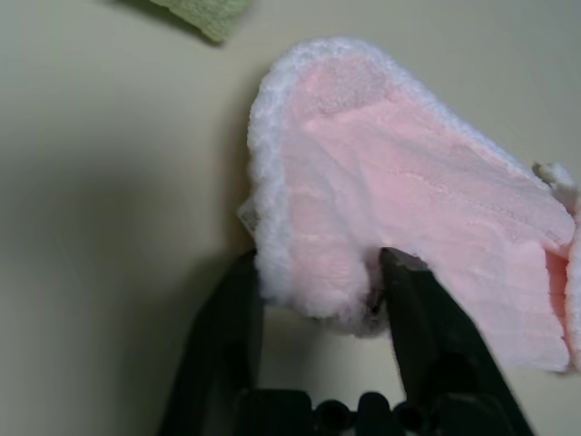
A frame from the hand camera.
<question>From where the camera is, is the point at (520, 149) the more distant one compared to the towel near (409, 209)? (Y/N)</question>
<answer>Y</answer>
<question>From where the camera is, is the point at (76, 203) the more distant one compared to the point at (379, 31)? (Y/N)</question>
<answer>N</answer>
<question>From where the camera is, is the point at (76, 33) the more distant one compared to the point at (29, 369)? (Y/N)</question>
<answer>Y</answer>
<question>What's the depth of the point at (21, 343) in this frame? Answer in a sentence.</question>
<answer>I'd say 9.2 cm.</answer>
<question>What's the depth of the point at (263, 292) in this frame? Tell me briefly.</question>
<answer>9.9 cm from the camera.</answer>
